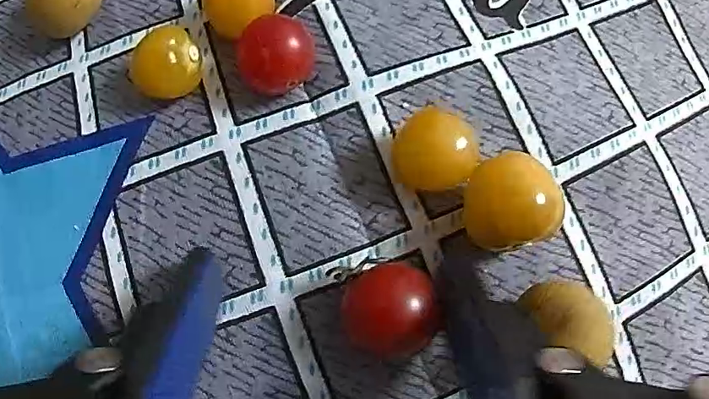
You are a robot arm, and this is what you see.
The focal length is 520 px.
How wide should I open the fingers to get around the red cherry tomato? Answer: 21mm.
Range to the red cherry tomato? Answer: 105mm.
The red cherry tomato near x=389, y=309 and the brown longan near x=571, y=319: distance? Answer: 40mm.
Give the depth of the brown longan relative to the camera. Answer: 98mm.
